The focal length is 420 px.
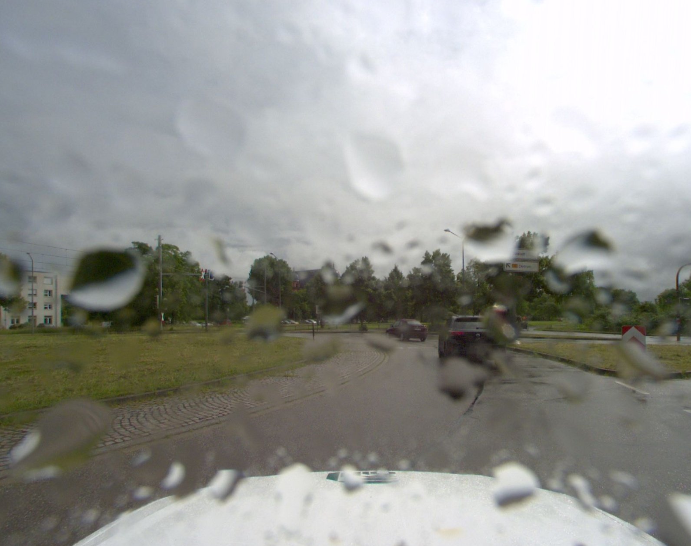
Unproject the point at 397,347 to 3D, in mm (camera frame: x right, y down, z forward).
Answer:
(2459, 3484, 19682)

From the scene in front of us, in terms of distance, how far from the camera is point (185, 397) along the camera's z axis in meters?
7.04

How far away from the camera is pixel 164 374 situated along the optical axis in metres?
8.73

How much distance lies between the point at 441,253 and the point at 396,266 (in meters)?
12.6

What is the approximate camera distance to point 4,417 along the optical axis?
17.9 ft

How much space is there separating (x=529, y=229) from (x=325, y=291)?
108 ft

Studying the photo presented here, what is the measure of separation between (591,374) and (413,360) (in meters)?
5.15

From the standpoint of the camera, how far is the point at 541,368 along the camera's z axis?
11566mm

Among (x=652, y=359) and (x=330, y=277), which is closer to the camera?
(x=652, y=359)

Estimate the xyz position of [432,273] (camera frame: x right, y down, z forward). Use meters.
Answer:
(9.25, 0.07, 44.72)

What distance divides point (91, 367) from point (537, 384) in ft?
33.2

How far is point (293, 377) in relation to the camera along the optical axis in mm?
9200

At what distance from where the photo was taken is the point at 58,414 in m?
5.88

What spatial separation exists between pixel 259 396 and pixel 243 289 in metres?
46.0

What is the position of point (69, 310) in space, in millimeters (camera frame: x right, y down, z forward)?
(-36429, 4975, 56435)

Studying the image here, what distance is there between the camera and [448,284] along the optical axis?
45205 mm

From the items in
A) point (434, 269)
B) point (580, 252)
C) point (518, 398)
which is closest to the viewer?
point (518, 398)

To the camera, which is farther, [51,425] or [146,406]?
[146,406]

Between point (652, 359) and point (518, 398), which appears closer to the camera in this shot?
point (518, 398)

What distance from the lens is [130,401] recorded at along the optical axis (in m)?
6.74

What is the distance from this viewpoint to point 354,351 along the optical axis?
16.0m

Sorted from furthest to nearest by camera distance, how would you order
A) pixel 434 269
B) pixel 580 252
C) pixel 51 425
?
pixel 580 252
pixel 434 269
pixel 51 425

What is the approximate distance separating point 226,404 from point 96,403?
1.90 meters
